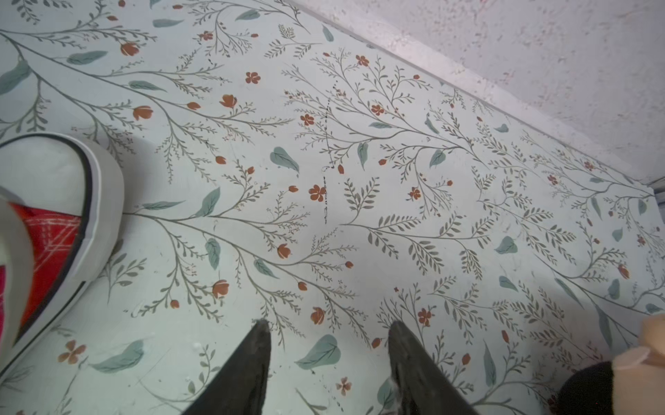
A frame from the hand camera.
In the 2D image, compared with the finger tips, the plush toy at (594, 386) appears lower.
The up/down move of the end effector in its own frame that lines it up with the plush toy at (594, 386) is 12.0 cm down.
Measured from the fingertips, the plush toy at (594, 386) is 24.8 cm away.
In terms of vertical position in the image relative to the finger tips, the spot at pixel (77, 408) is further down.
